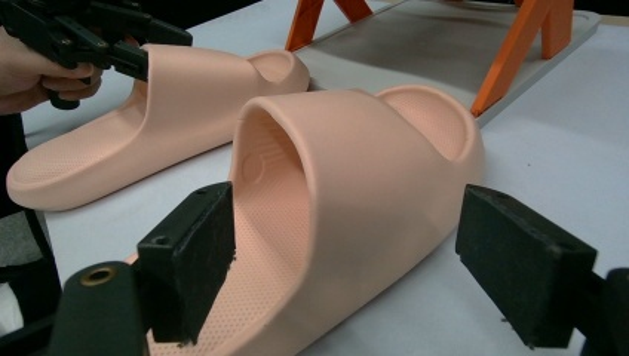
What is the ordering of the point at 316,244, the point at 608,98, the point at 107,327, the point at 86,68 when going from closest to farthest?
the point at 107,327 → the point at 316,244 → the point at 608,98 → the point at 86,68

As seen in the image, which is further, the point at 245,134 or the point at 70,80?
the point at 70,80

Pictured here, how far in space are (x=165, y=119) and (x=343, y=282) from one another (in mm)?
189

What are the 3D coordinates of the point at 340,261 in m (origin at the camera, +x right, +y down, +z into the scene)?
(0.011, 0.034, 0.132)

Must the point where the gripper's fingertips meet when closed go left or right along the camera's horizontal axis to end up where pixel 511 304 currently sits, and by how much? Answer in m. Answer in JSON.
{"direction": "right", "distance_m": 0.039}

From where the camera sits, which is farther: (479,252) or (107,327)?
(479,252)

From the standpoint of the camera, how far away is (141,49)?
0.256m

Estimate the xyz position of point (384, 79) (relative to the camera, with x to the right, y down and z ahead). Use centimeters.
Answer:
(6.6, -9.2, 30.1)

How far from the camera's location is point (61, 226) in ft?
0.793

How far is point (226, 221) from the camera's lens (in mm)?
91

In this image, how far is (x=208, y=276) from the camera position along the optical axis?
79mm

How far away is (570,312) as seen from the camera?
6.7 centimetres

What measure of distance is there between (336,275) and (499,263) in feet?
0.216

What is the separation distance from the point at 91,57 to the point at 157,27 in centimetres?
7.8

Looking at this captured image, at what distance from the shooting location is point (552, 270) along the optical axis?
0.215 feet

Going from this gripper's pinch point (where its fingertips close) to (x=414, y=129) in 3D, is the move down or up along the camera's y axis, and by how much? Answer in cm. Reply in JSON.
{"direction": "up", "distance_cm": 3.1}

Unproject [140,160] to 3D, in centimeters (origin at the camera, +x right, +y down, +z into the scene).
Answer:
(-13.6, -1.3, 25.1)

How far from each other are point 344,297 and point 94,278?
0.101 metres

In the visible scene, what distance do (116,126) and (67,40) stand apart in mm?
71

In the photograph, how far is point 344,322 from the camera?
15.3 cm

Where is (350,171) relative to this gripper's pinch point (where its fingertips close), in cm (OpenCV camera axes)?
(0.6, -0.9, 2.1)

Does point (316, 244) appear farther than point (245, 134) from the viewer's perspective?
No

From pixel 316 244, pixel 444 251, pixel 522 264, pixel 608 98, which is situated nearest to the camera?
pixel 522 264

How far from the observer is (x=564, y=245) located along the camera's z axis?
6.5 cm

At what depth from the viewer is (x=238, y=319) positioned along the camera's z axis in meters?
0.147

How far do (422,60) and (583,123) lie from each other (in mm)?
146

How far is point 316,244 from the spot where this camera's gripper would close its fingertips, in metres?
0.024
